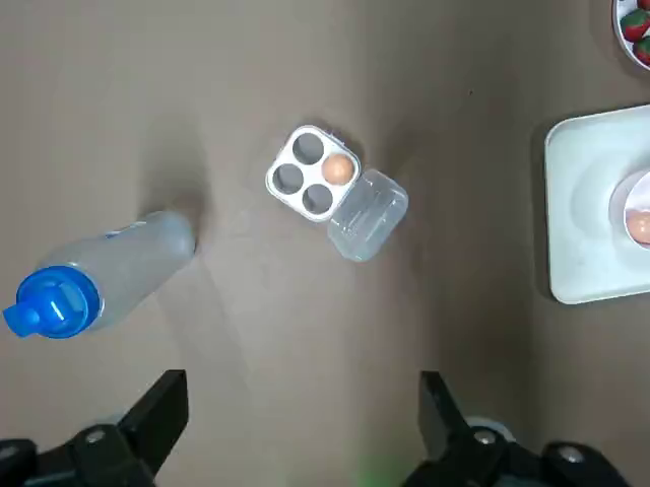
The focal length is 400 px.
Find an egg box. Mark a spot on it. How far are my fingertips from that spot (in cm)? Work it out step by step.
Where the fingertips would meet: at (305, 376), depth ≈ 15.6 cm
Egg box: at (364, 207), depth ≈ 49.3 cm
Ahead = object depth - fingertip depth = 49.3 - 15.6 = 33.7 cm
Right of the fingertips ≈ 5.5 cm
Down from the fingertips ≈ -10.3 cm
Straight-line distance = sqrt(ahead^2 + right^2 + down^2) = sqrt(33.7^2 + 5.5^2 + (-10.3)^2) = 35.7 cm
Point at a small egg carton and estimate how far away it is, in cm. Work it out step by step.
Pixel: (297, 182)
Edge pixels: (290, 206), (336, 138)
Apparent span = sqrt((336 - 290)^2 + (206 - 138)^2) = 82 px
True span ≈ 10.7 cm
Depth = focal length * true span / apparent span = 400 * 10.7 / 82 = 52.2 cm
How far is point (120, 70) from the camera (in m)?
0.512
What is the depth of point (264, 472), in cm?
65.9
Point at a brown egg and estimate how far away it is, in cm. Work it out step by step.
Pixel: (337, 169)
Edge pixels: (322, 169), (353, 169)
Apparent span = 353 - 322 = 31 px
True span ≈ 4.0 cm
Depth = focal length * true span / apparent span = 400 * 4.0 / 31 = 51.6 cm
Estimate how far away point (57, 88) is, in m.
0.517
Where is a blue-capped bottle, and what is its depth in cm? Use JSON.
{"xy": [91, 281], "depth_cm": 33.8}
